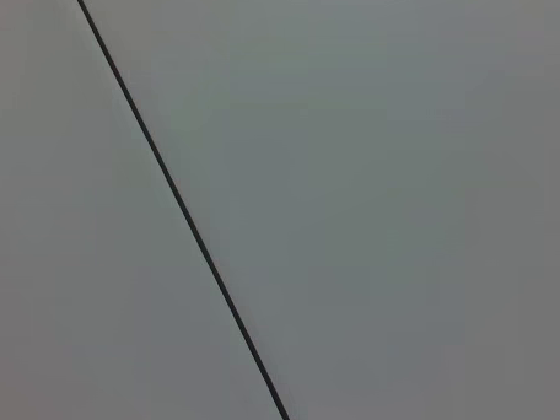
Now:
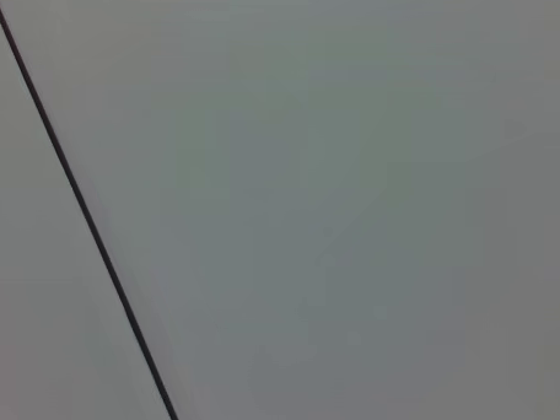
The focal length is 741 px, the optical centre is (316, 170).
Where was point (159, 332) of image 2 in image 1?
[302, 409]
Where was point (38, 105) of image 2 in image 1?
[184, 211]
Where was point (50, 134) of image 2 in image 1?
[196, 236]
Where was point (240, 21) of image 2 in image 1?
[350, 120]
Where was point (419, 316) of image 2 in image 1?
[544, 383]
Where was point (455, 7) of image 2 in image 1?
[547, 87]
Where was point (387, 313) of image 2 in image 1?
[513, 382]
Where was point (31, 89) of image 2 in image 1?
[177, 197]
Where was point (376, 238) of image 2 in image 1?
[494, 311]
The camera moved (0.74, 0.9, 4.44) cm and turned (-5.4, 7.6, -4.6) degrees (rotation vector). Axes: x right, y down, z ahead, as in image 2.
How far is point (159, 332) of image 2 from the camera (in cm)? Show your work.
Same point in image 1: (302, 409)
Lens distortion: small
With the camera's turn undone = (302, 409) rotated by (5.4, -7.6, 4.6) degrees = (188, 331)
Disparity in x = 188 - 159 = 29 px
Pixels from centre = 188 - 316 = -128 px
Depth = (focal length · move right - pixels from centre · move ahead) / disparity = (741 · 0.74 - (-128) · 4.44) / 29 = (548.34 - (-568.32)) / 29 = 1116.66 / 29 = 38.5 cm
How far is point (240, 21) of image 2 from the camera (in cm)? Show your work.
Same point in image 1: (350, 120)
Lens distortion: small
With the camera's turn undone = (350, 120) rotated by (5.4, -7.6, 4.6) degrees = (258, 48)
Disparity in y = 48 - 21 = 27 px
Pixels from centre = 48 - 170 = -122 px
Depth = (focal length · move down - pixels from centre · move ahead) / disparity = (741 · 0.9 - (-122) · 4.44) / 27 = (666.9 - (-541.68)) / 27 = 1208.58 / 27 = 44.8 cm
